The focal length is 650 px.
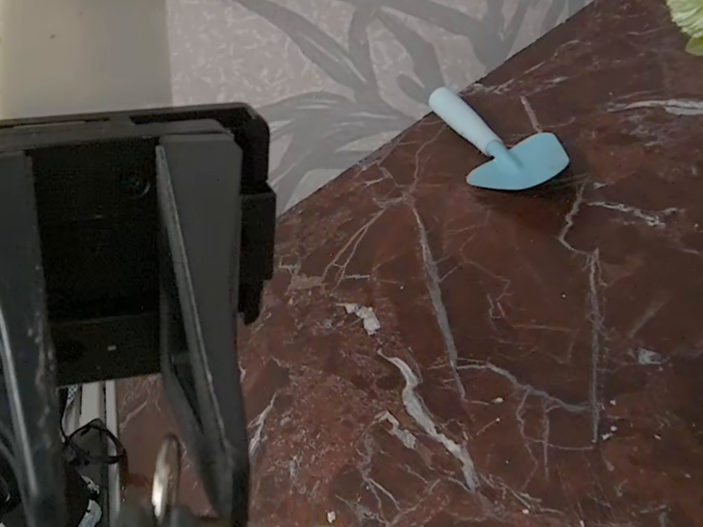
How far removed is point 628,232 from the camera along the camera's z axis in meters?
0.507

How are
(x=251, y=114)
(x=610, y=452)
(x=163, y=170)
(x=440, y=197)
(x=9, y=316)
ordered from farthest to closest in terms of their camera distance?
1. (x=440, y=197)
2. (x=610, y=452)
3. (x=251, y=114)
4. (x=163, y=170)
5. (x=9, y=316)

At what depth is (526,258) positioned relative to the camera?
52.7 centimetres

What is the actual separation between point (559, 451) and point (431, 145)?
0.349 meters

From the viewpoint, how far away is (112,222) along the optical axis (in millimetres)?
162

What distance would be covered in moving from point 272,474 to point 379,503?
8.2 centimetres

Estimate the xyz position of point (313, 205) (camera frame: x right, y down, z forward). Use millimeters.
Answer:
(-45, -58, 717)

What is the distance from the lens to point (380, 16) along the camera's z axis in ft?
2.512

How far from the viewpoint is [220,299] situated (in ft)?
0.429

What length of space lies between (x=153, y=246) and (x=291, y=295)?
1.449ft

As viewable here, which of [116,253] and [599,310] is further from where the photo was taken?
[599,310]

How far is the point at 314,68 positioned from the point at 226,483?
69.5 centimetres

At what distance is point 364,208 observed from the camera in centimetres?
66.8

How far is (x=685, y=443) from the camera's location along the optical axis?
39.2cm

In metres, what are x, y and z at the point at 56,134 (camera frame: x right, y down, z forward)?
(-0.073, -0.029, 0.149)

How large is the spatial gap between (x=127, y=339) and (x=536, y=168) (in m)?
0.452

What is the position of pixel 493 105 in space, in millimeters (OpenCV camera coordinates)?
(131, -149, 700)

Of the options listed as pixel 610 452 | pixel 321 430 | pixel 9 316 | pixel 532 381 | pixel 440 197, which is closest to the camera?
pixel 9 316

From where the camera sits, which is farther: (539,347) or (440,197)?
(440,197)

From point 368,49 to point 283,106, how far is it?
0.380 feet

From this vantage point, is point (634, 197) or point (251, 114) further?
point (634, 197)

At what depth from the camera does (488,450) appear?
16.88 inches

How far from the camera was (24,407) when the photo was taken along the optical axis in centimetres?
10.5
